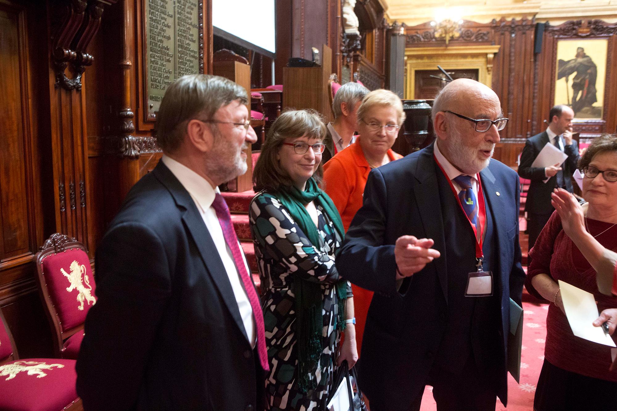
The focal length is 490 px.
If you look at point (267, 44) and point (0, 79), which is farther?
point (267, 44)

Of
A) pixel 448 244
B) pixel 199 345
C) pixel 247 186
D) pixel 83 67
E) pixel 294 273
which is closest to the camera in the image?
pixel 199 345

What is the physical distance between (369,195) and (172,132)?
0.69 m

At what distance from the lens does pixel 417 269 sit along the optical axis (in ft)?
4.18

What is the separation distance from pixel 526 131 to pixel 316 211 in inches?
451

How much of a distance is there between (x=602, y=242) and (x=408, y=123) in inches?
125

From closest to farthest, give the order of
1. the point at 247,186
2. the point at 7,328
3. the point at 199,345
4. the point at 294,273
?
1. the point at 199,345
2. the point at 294,273
3. the point at 7,328
4. the point at 247,186

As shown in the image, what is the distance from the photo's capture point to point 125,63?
3109 mm

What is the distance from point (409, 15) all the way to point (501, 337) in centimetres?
1209

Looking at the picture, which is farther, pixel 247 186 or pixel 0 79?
pixel 247 186

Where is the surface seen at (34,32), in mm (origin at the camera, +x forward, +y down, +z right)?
(2570, -902, -1424)

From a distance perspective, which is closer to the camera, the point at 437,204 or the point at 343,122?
the point at 437,204

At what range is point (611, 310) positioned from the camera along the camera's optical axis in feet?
5.32

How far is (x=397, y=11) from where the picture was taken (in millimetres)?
12352

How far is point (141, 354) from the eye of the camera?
1.08 metres

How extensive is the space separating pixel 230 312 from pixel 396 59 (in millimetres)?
11741

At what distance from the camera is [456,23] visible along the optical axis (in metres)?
11.6

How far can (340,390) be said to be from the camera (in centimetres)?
175

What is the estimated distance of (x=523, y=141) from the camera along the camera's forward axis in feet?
39.4

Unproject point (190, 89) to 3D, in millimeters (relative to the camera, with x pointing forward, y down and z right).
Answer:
(1222, -288, -293)

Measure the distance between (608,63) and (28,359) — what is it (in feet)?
42.8

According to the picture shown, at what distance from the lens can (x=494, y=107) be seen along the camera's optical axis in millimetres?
1618

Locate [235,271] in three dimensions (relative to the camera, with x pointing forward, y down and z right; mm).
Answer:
(1263, 169, -186)
